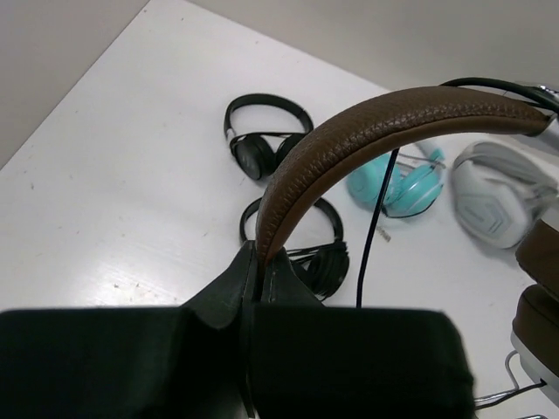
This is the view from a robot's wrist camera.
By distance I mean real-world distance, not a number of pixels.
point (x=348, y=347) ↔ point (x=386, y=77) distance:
71.5 cm
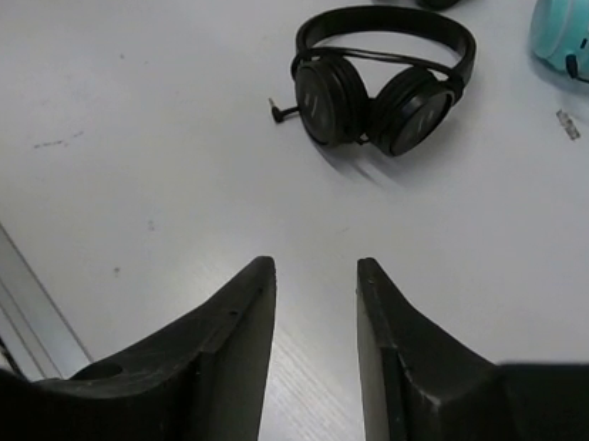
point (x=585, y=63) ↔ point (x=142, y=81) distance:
37.1 cm
